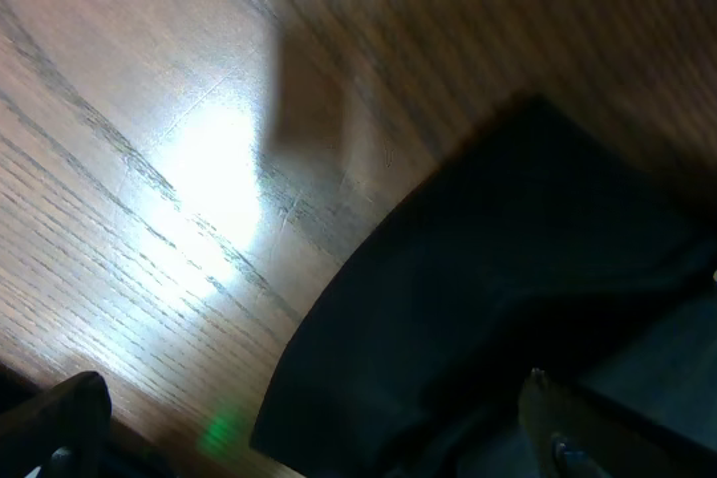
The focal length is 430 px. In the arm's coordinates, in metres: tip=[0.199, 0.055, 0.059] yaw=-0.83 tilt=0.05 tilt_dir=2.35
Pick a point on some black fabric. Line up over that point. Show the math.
Black fabric: pixel (511, 266)
Where the gripper would land: (323, 243)
Gap right in the picture ≈ 0.070 m
Gap up in the picture ≈ -0.005 m
Picture right, in the arm's axes = (cos(yaw), sin(yaw)) = (cos(-0.83), sin(-0.83)) = (0.675, -0.738)
Picture up, in the arm's axes = (-sin(yaw), cos(yaw)) = (0.738, 0.675)
Move = gap right × picture right + gap up × picture up = 0.070 × (0.675, -0.738) + (-0.005) × (0.738, 0.675) = (0.044, -0.055) m
Target = tip + move = (0.199, 0.055) + (0.044, -0.055) = (0.243, 0.000) m
Length of the move = √(0.044² + (-0.055)²) = 0.070 m
Lined up before moving (within 0.02 m)? 0.070 ≥ 0.02, so no
